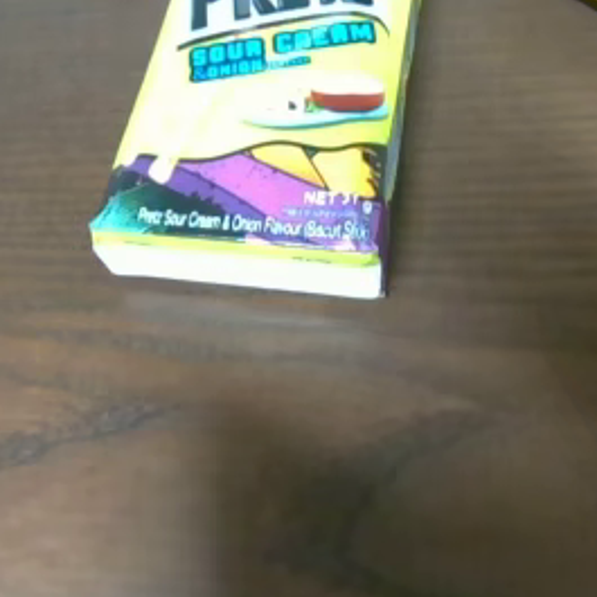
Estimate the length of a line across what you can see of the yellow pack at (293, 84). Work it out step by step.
Physical size ≈ 7.2 cm
Edges: (150, 66), (402, 99)
Size in pixels = sqrt((402 - 150)^2 + (99 - 66)^2) = 254 px
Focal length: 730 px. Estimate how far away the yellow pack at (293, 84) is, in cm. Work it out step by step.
Depth = focal length * physical size / size in pixels = 730 * 7.2 / 254 = 20.7 cm
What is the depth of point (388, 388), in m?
0.19
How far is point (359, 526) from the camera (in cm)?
17.2
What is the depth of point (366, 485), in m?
0.18
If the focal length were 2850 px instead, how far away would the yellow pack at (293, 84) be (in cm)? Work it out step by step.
Depth = focal length * physical size / size in pixels = 2850 * 7.2 / 254 = 80.8 cm
